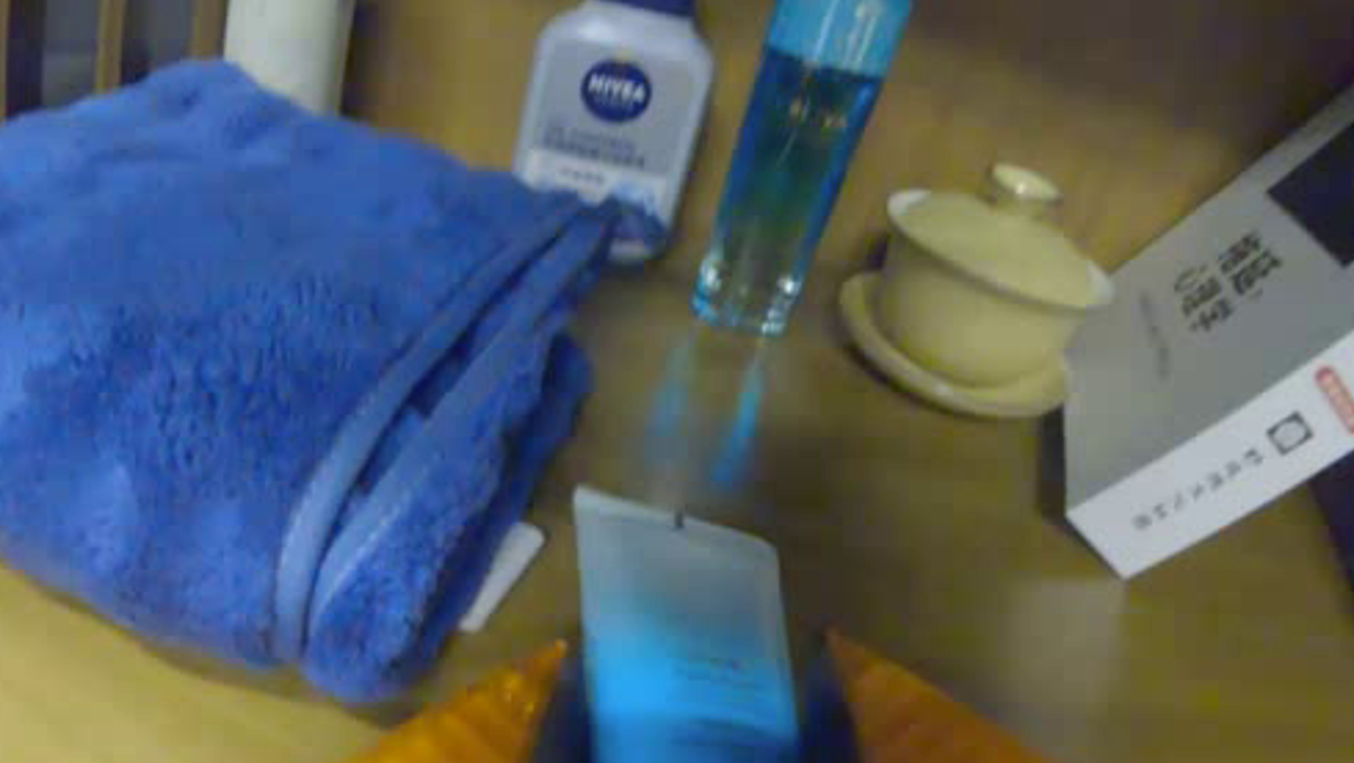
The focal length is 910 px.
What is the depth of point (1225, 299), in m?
0.248
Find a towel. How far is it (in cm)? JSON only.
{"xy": [167, 319], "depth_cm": 13.4}
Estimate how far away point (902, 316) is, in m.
0.275
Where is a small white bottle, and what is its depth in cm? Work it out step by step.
Location: (620, 70)
Edge pixels: (534, 68), (707, 106)
Apparent span = √((707 − 534)² + (106 − 68)²) = 177 px
Actual span ≈ 5.8 cm
Distance = focal length × actual span / apparent span = 910 × 5.8 / 177 = 29.8 cm
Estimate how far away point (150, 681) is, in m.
0.128
